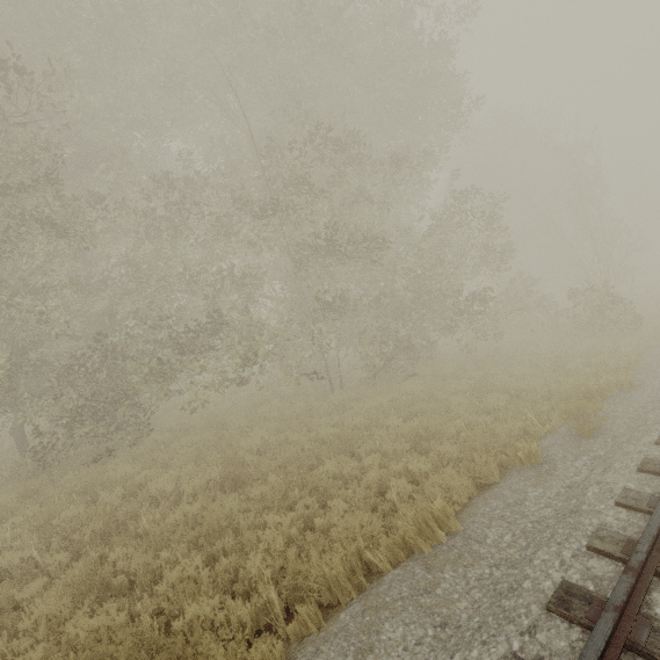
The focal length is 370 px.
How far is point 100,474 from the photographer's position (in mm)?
8751

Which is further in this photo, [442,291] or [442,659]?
[442,291]

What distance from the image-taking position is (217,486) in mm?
7771

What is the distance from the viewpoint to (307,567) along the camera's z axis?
4.48 m

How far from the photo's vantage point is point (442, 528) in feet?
16.4

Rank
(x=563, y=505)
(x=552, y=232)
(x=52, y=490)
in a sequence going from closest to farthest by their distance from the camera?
(x=563, y=505)
(x=52, y=490)
(x=552, y=232)

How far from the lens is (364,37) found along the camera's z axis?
13288mm

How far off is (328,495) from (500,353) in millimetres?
10061

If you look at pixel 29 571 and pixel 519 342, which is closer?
pixel 29 571

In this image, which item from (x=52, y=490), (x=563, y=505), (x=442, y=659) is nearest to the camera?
(x=442, y=659)

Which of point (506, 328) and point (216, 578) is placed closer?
point (216, 578)

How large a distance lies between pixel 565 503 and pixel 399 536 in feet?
7.27

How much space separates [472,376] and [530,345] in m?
4.05

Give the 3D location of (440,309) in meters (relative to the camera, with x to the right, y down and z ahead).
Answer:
(4.49, -0.87, 15.23)

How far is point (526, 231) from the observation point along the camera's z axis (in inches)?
1140

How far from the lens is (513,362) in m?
14.0

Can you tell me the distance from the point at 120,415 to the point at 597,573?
1142cm

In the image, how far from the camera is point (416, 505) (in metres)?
4.92

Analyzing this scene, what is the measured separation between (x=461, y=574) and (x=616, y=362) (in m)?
9.78

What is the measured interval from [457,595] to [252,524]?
3.50m

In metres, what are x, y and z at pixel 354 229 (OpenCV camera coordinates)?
(0.81, -3.43, 12.52)

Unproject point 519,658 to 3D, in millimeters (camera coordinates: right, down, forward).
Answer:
(1464, 2545, 2962)

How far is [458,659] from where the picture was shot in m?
3.13
